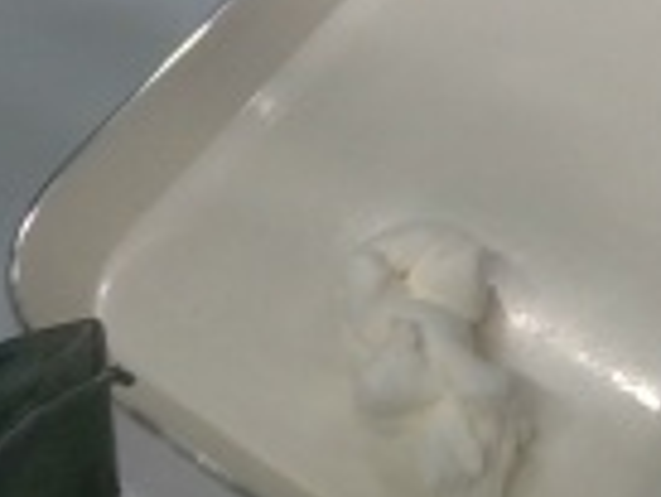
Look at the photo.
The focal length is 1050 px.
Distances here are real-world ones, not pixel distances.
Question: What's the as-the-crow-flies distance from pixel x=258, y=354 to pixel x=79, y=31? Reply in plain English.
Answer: About 11.4 cm, straight-line.

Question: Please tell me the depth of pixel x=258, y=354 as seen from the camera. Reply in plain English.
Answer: I'd estimate 19.4 cm.

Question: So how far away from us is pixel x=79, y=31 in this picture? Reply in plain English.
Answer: About 26.8 cm.

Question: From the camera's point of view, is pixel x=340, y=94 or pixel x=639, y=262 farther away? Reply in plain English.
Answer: My answer is pixel x=340, y=94.

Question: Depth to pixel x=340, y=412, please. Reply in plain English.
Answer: 18.2 cm from the camera.

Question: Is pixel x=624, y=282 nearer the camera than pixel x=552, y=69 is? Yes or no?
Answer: yes

